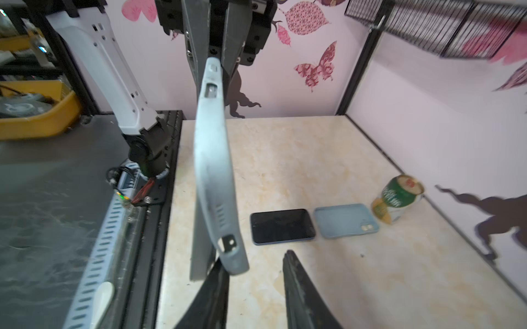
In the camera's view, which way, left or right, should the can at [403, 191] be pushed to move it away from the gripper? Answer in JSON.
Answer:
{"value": "right"}
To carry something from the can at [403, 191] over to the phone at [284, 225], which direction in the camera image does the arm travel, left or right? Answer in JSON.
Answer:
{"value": "left"}
